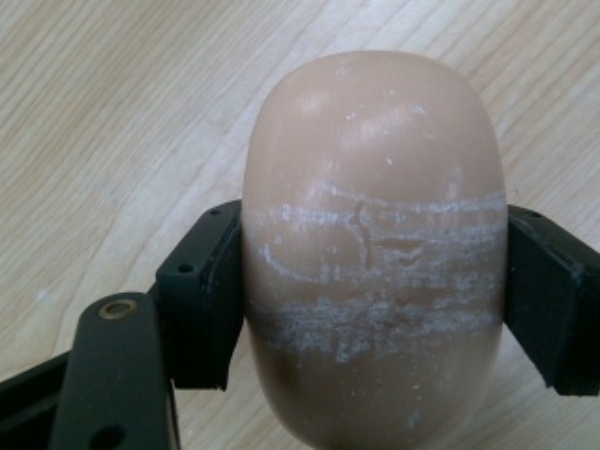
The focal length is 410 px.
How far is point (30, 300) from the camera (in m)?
0.15
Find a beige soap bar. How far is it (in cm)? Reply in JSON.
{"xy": [375, 209], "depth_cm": 6.8}
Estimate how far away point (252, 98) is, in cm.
13.3
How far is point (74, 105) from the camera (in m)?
0.14
